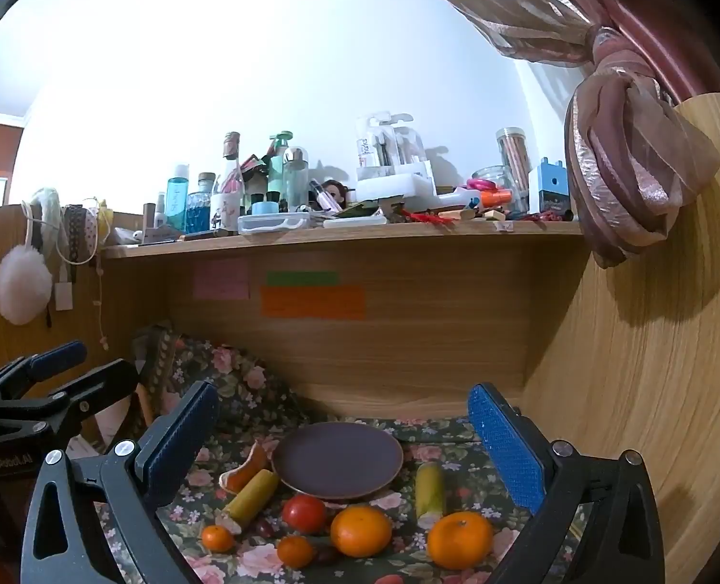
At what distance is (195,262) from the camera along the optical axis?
1.911ft

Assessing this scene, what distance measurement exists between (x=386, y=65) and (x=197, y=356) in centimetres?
69.6

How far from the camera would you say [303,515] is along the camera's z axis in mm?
243

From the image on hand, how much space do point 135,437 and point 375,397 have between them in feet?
1.530

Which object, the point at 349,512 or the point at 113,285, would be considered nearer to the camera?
the point at 349,512

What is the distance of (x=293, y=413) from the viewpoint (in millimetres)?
521

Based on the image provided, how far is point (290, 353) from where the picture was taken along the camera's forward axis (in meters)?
0.571

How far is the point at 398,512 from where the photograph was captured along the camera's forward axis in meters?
0.286

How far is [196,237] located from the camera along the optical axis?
351 mm

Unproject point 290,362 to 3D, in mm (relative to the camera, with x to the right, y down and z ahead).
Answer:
(-139, 142, 573)

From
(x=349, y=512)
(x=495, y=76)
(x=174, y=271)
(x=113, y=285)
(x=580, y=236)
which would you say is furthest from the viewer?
(x=174, y=271)

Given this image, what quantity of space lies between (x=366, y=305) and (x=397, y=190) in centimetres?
25.6

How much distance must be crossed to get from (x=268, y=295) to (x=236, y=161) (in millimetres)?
275

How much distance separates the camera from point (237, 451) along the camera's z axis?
1.318 feet

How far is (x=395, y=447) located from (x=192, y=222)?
46.6cm

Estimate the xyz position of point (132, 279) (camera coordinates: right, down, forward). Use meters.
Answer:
(-0.467, -0.031, 0.477)

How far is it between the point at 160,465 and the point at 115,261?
0.561m

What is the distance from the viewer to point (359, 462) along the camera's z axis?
38.8 centimetres

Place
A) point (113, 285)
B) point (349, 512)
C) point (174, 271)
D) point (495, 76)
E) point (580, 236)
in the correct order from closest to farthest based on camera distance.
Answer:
point (349, 512), point (580, 236), point (113, 285), point (495, 76), point (174, 271)

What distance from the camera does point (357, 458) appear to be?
1.302ft

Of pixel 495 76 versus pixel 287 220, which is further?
pixel 495 76

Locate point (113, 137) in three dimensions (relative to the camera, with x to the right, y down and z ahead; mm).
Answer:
(-795, -523, 614)

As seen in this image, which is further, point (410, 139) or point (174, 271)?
point (174, 271)
